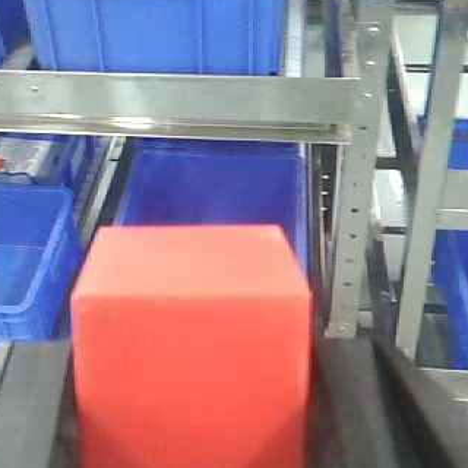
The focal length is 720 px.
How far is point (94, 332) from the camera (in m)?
0.096
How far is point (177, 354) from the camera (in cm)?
9.7
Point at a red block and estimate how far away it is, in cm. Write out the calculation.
Position in the image: (192, 316)
Endpoints: (75, 363), (309, 361)
Apparent size = sqrt((309 - 75)**2 + (363 - 361)**2) = 234 px
True size ~ 3.2 cm
Depth = focal length * true size / apparent size = 720 * 3.2 / 234 = 9.8 cm
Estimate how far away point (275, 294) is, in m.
0.094
